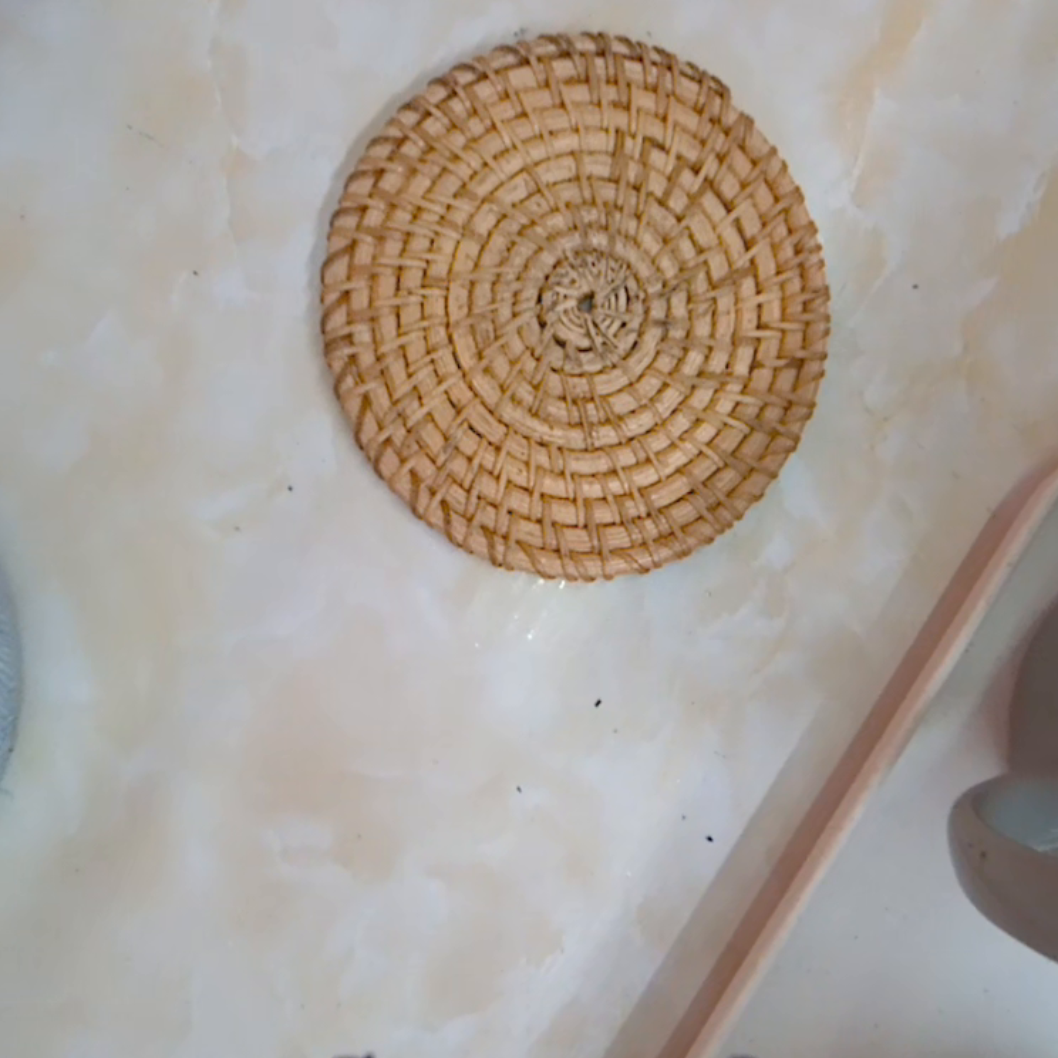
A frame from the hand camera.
The breadth of the rattan coaster @ (570, 278) is about 0.107 metres.
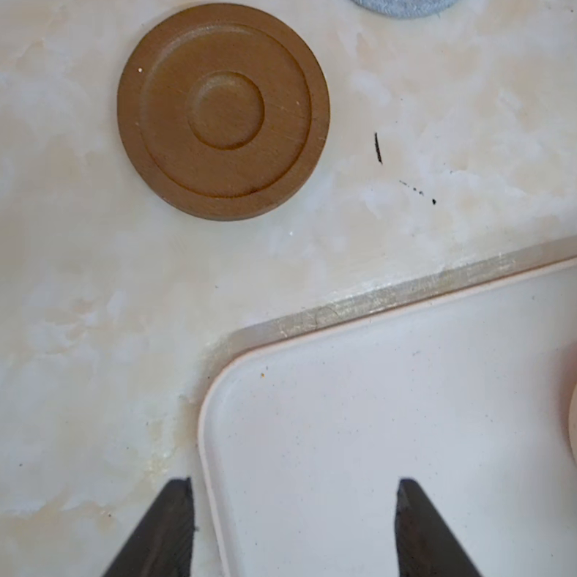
The breadth of the brown disc @ (222, 88) is about 0.107 metres.
